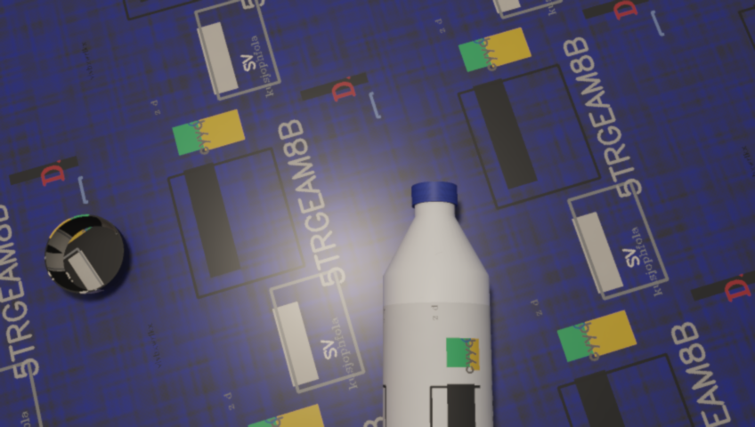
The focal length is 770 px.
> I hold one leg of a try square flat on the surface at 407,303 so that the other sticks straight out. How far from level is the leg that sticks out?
~56°
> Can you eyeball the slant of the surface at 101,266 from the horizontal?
~0°
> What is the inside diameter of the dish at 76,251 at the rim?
~5.1 centimetres
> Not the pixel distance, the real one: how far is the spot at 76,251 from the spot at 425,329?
~25.4 centimetres
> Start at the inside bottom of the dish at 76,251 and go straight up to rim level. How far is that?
~2.0 centimetres
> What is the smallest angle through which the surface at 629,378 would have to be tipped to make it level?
~0°
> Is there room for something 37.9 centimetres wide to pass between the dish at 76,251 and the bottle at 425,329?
no
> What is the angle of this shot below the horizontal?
~78°
